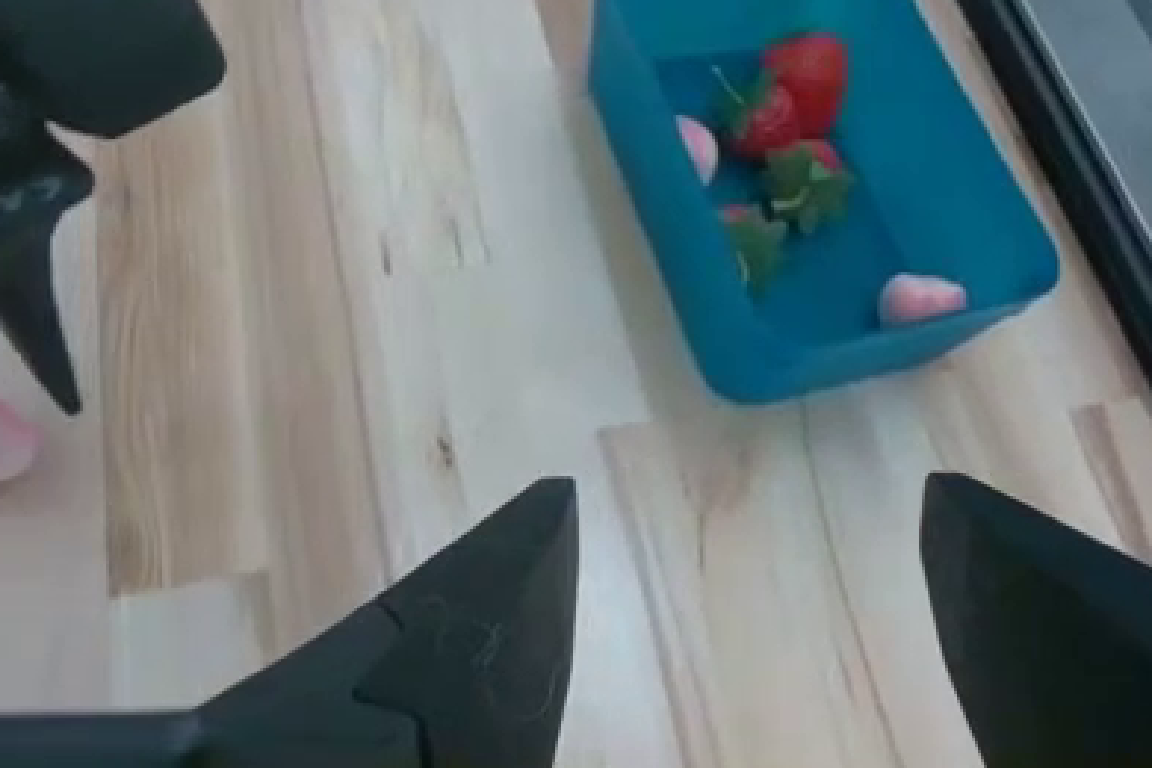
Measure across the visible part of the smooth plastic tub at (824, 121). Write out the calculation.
Physical span ≈ 13.4 cm
Endpoints: (634, 198), (952, 71)
Span in pixels = √((952 − 634)² + (198 − 71)²) = 342 px
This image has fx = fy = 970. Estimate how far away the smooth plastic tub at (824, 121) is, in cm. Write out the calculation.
Depth = focal length × physical span ÷ span in pixels = 970 × 13.4 ÷ 342 = 38.0 cm
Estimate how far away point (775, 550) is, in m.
0.34
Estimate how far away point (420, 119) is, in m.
0.38
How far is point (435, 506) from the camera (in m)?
0.31
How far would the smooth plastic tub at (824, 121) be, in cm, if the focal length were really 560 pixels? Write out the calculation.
Depth = focal length × physical span ÷ span in pixels = 560 × 13.4 ÷ 342 = 21.9 cm
